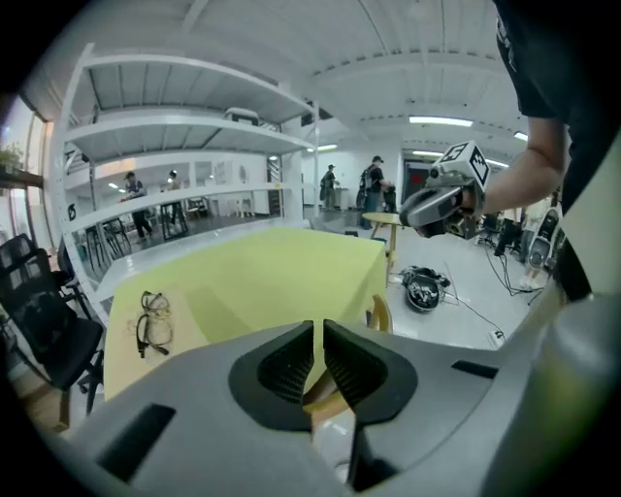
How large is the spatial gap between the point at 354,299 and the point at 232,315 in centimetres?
24.5

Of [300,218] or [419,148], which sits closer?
[300,218]

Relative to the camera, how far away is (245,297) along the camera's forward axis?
274 mm

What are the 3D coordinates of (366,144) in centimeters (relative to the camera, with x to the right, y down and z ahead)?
(160.2, -334.0, 398.9)

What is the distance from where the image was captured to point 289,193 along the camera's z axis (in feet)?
6.358

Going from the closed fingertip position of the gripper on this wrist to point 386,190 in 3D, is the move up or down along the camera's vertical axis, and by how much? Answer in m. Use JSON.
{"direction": "up", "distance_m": 1.568}

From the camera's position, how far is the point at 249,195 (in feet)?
12.559

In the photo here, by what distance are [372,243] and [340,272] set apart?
258 mm

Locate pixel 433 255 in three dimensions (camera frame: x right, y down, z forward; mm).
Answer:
(2091, 130, 2222)

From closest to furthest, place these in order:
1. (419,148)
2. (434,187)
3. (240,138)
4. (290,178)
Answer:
(434,187) < (240,138) < (290,178) < (419,148)

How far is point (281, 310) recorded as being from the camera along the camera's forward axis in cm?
24.9

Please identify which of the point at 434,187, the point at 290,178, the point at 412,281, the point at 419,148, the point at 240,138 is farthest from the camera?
the point at 419,148

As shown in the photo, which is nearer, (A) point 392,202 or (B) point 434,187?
(B) point 434,187

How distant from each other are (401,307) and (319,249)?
4.019ft

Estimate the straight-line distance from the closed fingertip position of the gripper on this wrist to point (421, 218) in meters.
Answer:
0.184

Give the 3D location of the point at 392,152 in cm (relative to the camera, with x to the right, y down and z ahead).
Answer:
(235.6, -295.8, 377.3)

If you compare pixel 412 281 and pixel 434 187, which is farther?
pixel 412 281

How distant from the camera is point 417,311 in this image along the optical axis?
1.165m

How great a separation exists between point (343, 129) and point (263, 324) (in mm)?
4782

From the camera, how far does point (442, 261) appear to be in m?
2.009

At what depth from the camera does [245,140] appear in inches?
39.46

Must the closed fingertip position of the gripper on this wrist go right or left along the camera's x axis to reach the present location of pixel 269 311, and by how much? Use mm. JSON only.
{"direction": "left", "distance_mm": 91}

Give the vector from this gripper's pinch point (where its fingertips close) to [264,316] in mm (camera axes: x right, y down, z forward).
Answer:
(-96, 63, 120)

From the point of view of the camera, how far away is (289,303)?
0.877ft

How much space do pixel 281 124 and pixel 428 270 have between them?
267.1 centimetres

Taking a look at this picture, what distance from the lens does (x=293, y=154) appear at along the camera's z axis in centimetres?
167.6

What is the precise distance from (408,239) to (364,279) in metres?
3.327
